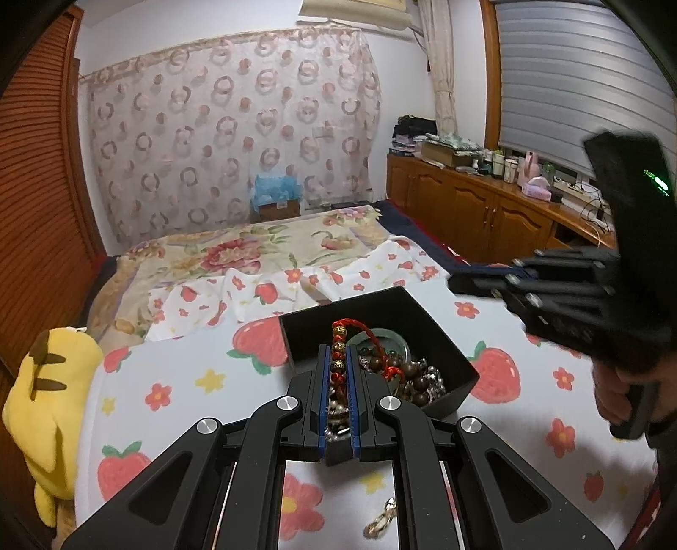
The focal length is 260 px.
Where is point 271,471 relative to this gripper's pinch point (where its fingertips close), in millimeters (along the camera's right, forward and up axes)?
(-16, -80, -10)

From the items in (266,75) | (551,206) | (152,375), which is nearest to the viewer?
(152,375)

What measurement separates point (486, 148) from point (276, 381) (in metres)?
2.05

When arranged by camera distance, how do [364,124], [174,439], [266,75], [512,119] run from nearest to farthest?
[174,439], [512,119], [266,75], [364,124]

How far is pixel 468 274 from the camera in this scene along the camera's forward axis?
0.15 meters

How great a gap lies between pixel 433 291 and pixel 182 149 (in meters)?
1.93

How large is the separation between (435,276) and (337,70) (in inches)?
69.59

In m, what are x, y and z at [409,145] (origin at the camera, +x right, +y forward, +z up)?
(0.573, 1.810, 1.145)

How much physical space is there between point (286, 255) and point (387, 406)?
995mm

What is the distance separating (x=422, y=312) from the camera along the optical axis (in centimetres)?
23.4

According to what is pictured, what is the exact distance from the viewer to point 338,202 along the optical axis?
208.0 centimetres

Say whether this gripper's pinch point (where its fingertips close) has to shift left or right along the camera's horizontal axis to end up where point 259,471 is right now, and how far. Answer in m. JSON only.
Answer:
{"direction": "left", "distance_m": 0.019}

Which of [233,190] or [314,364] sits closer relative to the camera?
[314,364]

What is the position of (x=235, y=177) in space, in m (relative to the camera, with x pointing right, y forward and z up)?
(-0.770, 1.719, 0.832)

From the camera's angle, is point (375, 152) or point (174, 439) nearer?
point (174, 439)

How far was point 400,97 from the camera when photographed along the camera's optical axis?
1.74m

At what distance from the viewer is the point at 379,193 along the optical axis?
7.270 feet

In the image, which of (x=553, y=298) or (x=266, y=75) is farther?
(x=266, y=75)

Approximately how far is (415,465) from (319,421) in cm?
3.4

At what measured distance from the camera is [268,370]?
24.8cm

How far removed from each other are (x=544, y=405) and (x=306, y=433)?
268 mm

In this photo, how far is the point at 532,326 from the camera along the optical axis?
9.4 cm

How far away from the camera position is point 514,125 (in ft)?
4.06

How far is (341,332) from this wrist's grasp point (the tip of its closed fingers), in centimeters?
1.2

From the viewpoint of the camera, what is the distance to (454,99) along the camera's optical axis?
1541 millimetres

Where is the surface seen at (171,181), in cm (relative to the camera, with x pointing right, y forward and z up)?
(-122.8, 151.5, 78.3)

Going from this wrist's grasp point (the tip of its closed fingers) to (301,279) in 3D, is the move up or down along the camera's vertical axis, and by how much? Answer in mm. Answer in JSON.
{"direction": "up", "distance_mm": 59}
